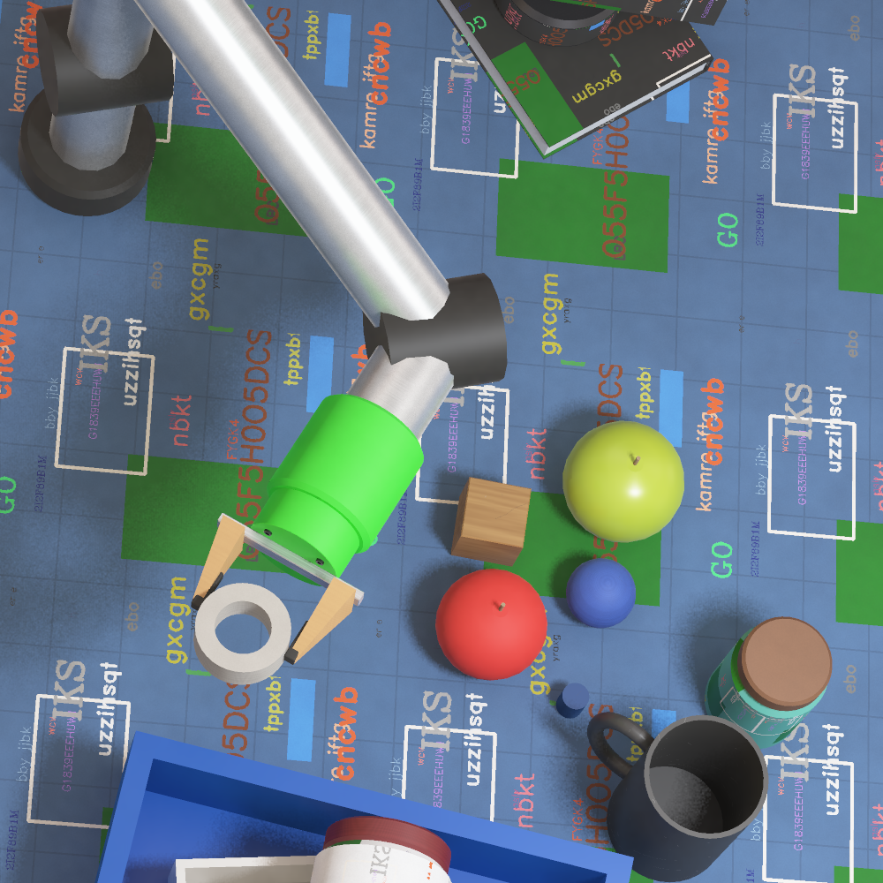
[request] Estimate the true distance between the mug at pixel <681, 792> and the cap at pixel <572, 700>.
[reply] ~0.3 ft
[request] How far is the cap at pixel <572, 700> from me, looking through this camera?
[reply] ~8.0 ft
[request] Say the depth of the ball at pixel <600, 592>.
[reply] ~8.0 ft
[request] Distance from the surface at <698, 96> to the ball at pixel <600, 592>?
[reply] ~1.2 ft
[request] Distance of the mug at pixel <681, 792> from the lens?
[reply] ~8.0 ft
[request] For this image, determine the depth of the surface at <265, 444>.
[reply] ~8.1 ft
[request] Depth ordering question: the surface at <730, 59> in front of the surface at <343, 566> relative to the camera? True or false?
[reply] False
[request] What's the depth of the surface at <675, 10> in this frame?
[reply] ~8.4 ft
